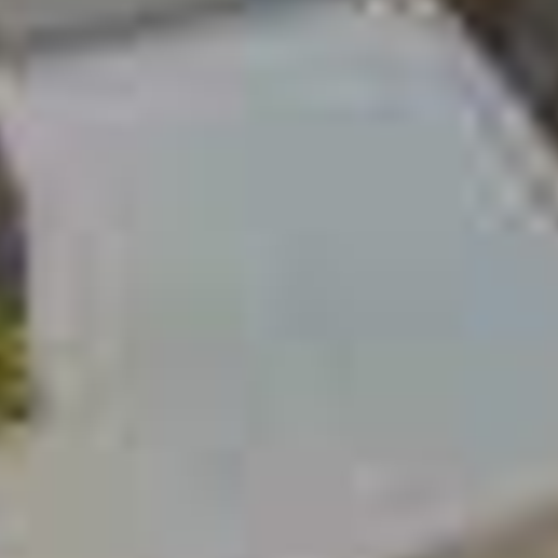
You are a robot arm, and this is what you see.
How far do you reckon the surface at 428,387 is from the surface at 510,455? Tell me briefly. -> Roughly 0.025 meters in a straight line.
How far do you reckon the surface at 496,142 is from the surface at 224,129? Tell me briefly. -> Roughly 0.073 meters in a straight line.
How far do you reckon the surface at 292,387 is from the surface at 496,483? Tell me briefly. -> Roughly 0.051 meters in a straight line.
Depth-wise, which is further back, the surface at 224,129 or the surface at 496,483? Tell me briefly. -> Farther: the surface at 224,129
